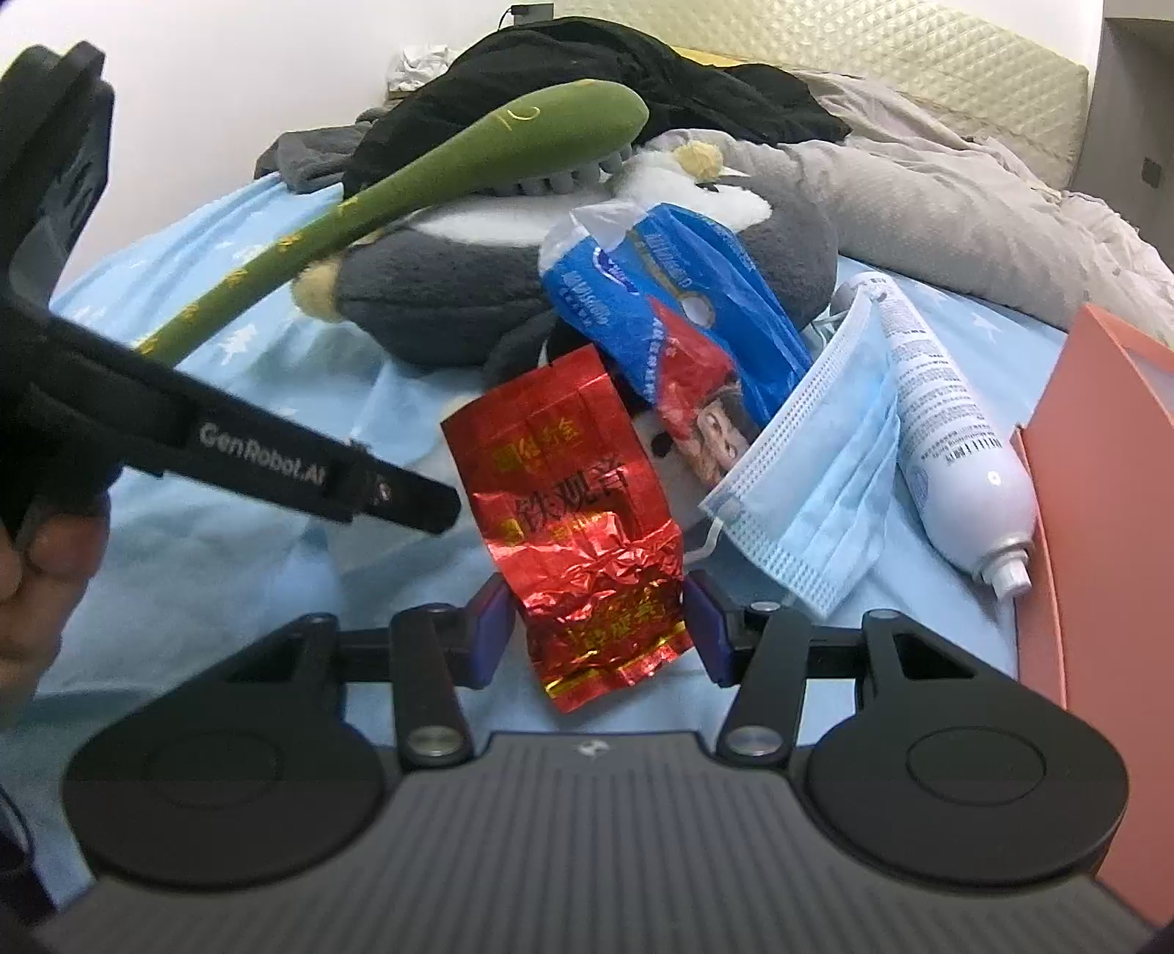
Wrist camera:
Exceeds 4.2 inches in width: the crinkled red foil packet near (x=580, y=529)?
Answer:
Nope.
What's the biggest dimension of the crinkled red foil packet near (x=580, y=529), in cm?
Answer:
8.9 centimeters.
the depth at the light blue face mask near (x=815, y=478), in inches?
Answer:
7.7 inches.
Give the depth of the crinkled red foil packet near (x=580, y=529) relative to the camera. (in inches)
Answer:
5.5 inches.
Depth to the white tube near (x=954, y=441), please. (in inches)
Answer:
8.4 inches.
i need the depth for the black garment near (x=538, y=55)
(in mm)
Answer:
437 millimeters.
